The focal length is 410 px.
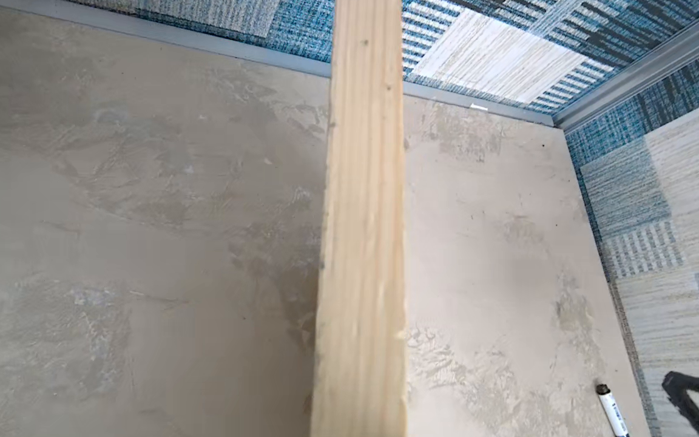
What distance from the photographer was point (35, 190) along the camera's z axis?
1.041ft

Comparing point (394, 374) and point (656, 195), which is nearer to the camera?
point (394, 374)

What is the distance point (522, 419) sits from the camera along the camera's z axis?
0.468 metres

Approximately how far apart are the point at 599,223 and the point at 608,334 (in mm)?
196

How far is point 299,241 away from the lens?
1.330ft

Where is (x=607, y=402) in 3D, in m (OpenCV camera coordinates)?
(0.355, 0.237, 0.538)

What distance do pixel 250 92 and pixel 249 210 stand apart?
124mm

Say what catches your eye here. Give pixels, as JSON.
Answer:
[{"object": "wood strip", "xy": [362, 206]}]

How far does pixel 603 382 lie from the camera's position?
561 mm

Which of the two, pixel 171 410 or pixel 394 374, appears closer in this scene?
pixel 394 374

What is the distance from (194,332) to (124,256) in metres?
0.079

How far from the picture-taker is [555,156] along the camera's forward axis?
68.4 cm

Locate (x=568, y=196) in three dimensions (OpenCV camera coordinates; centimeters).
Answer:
(36.2, -3.3, 66.6)

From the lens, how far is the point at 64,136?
1.114 feet

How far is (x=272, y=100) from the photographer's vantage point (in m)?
0.446

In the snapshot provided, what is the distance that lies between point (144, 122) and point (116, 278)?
0.442 ft

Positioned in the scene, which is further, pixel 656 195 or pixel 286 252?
pixel 656 195

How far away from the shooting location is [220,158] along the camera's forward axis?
39.6cm
